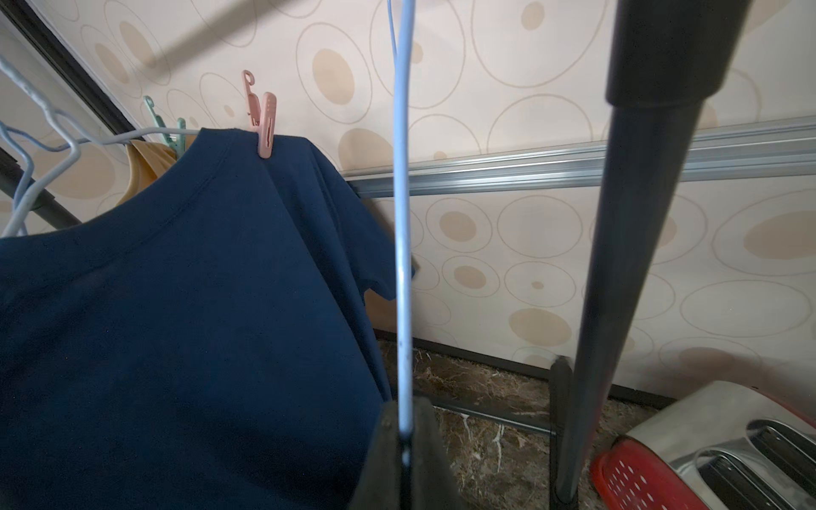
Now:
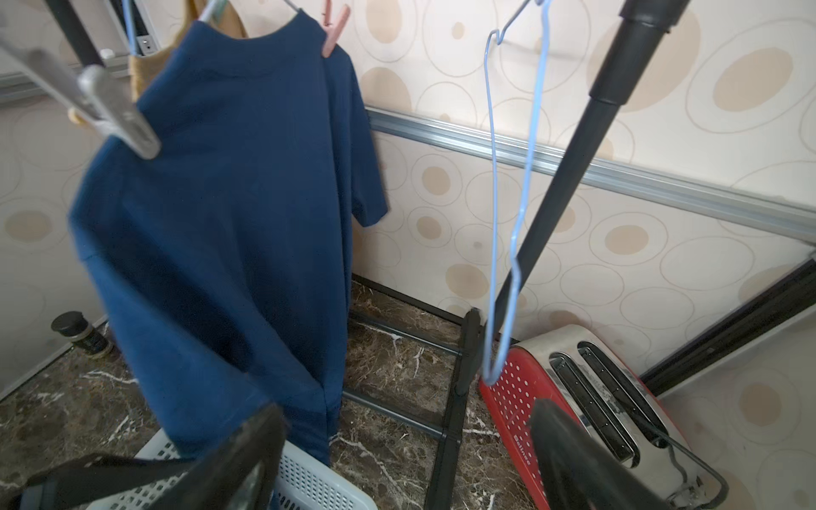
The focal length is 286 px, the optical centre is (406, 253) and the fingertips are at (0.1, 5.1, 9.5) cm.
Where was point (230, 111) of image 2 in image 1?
[108, 304]
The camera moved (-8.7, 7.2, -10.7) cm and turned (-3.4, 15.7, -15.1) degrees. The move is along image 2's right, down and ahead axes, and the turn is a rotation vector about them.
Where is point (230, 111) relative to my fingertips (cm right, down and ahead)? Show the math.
In image 1: (108, 304)
Lens distortion: small
With the camera's turn undone = (108, 304) rotated by (3.4, -15.7, 15.1) degrees = (-131, 177)
Shift in x = -131 - 230 = -361 px
Pixels from centre = -131 - 406 = -537 px
Depth = (focal length × move right - pixels from centre × move ahead) / shift = (286 × (-8.7) - (-537) × (-10.7)) / (-361) = (-2488.2 - 5745.9) / (-361) = -8234.1 / (-361) = 22.8 cm
Right of the camera ≈ -14.1 cm
Down from the camera ≈ -10.6 cm
Offset = (right, down, depth) - fingertips = (-14.1, -10.6, 22.8) - (0.1, 5.1, 9.5) = (-14.2, -15.7, 13.3) cm
Is that point where the fingertips would close? no
